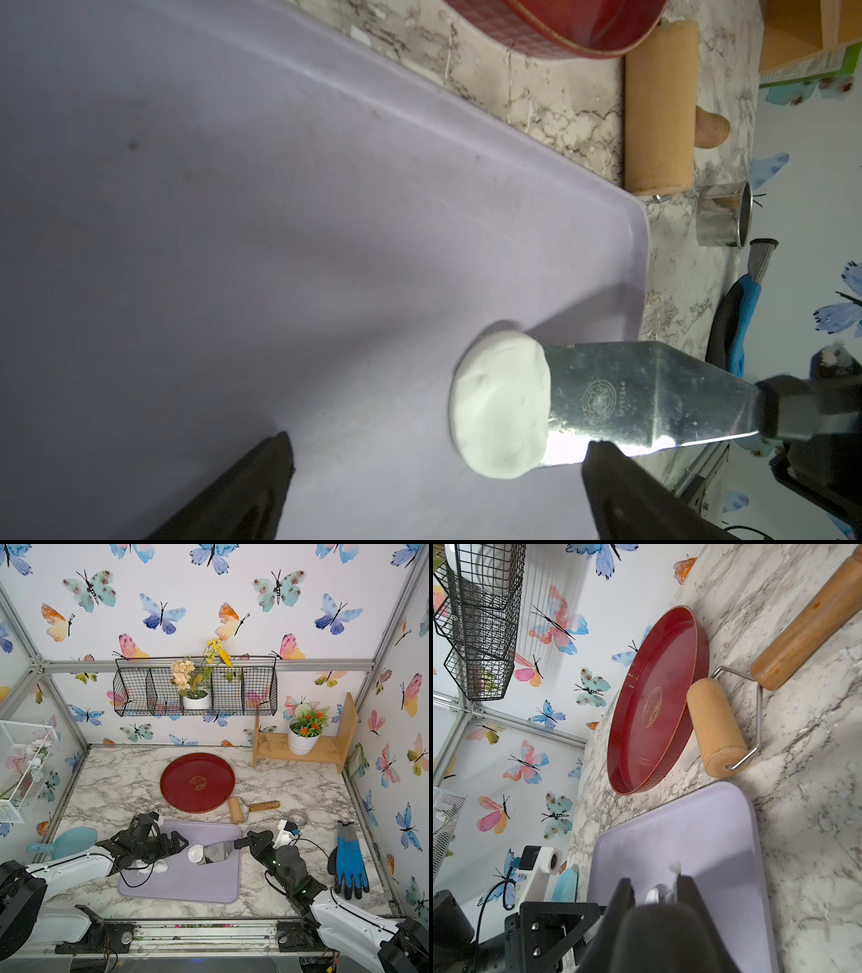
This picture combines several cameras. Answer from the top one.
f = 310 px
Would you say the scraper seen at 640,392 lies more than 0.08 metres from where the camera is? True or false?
true

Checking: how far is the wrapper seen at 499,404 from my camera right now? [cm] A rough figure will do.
14 centimetres

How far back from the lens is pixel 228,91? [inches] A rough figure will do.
3 inches

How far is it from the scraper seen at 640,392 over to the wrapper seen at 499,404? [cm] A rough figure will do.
8 centimetres

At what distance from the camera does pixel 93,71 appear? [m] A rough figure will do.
0.07 metres

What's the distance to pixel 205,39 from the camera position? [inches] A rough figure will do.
3 inches

